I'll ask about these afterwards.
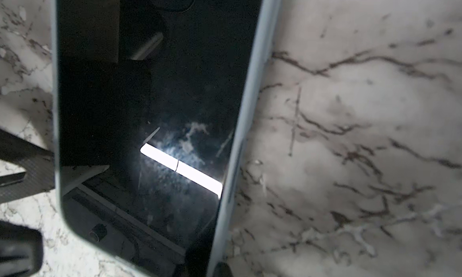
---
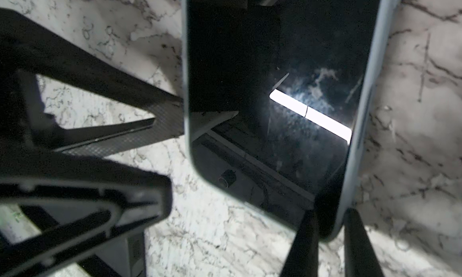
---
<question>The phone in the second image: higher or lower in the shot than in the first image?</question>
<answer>higher</answer>
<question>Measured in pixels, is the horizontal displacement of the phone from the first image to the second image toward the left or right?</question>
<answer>right</answer>
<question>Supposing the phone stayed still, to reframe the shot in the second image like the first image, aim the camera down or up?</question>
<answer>up</answer>
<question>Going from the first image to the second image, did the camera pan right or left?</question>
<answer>left</answer>
